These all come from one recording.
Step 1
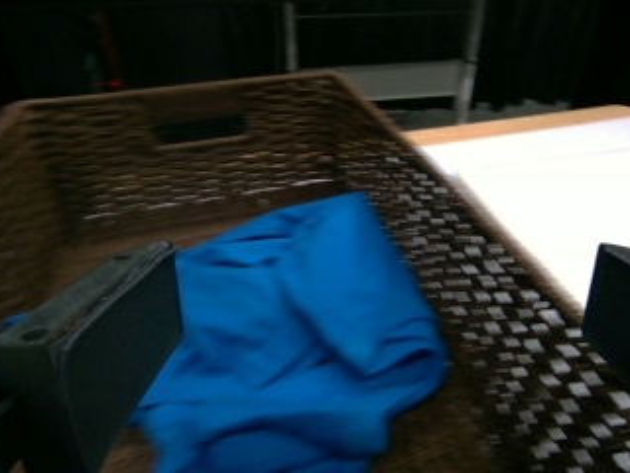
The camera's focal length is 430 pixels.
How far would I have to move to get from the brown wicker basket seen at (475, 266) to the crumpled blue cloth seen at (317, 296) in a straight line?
Between the brown wicker basket seen at (475, 266) and the crumpled blue cloth seen at (317, 296), the distance is 3.5 inches.
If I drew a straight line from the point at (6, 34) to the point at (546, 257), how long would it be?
Taking depth into account, the point at (6, 34) and the point at (546, 257) are 57.3 inches apart.
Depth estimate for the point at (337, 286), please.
The z-distance from the camera to the point at (337, 286) is 9.8 inches.
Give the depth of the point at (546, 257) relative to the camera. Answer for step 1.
The estimated depth of the point at (546, 257) from the camera is 13.6 inches.
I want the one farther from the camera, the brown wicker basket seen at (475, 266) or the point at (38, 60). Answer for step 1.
From the camera's viewpoint, the farther of the brown wicker basket seen at (475, 266) and the point at (38, 60) is the point at (38, 60).
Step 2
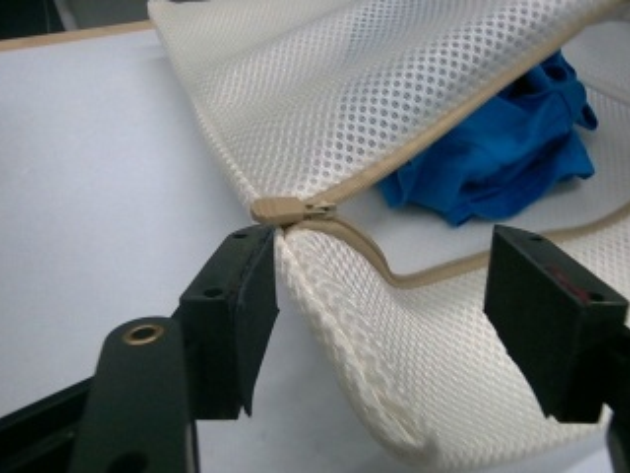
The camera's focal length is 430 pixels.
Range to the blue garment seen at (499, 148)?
From the viewpoint of this photo, the blue garment seen at (499, 148) is 8.0 inches away.
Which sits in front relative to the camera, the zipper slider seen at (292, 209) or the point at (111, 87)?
Measured from the camera, the closer of the zipper slider seen at (292, 209) and the point at (111, 87) is the zipper slider seen at (292, 209).
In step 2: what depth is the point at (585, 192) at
The depth of the point at (585, 192) is 9.0 inches.
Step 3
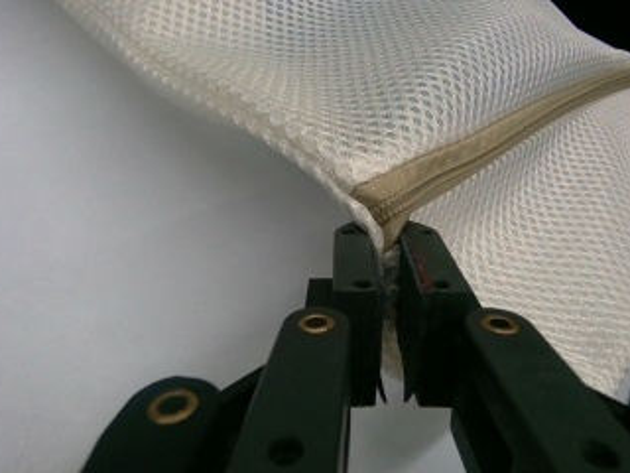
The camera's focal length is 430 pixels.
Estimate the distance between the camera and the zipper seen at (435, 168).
The depth of the zipper seen at (435, 168) is 4.6 inches.
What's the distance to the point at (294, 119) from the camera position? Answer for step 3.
The distance from the camera to the point at (294, 119) comes out to 4.0 inches.
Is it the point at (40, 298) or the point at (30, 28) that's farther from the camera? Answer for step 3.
Comparing the point at (30, 28) and the point at (40, 298), the more distant object is the point at (30, 28).
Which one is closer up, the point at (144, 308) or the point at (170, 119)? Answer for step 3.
Between the point at (144, 308) and the point at (170, 119), the one that comes first in depth is the point at (144, 308).
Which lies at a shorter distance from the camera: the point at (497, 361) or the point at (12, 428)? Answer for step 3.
Of the two, the point at (497, 361) and the point at (12, 428), the one nearest the camera is the point at (497, 361).
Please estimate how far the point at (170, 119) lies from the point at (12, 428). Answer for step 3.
The segment joining the point at (170, 119) and the point at (12, 428) has a length of 5.1 inches.
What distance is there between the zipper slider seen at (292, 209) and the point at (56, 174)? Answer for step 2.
A string stretched from the zipper slider seen at (292, 209) to the point at (56, 174) would measure 7.2 inches.
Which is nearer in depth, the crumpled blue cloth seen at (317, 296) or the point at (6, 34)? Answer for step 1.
Between the point at (6, 34) and the crumpled blue cloth seen at (317, 296), the nearer to the camera turns out to be the crumpled blue cloth seen at (317, 296).
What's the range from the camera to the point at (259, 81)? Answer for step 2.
The point at (259, 81) lies at roughly 8.3 inches from the camera.
